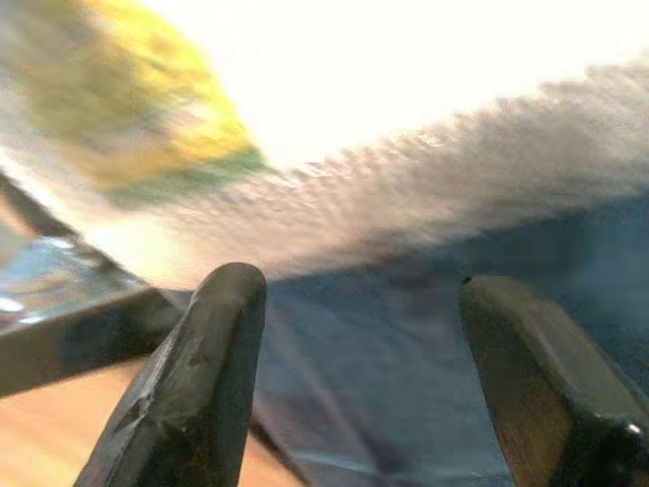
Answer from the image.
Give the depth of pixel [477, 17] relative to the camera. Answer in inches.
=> Looks like 4.0 in.
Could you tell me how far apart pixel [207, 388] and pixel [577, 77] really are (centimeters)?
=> I get 11.9 cm.
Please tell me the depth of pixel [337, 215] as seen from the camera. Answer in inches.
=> 6.4 in, roughly.
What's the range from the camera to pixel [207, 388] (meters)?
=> The depth is 0.061 m.
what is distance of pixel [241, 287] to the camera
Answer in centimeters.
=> 8.0 cm.
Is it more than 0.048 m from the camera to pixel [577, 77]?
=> Yes
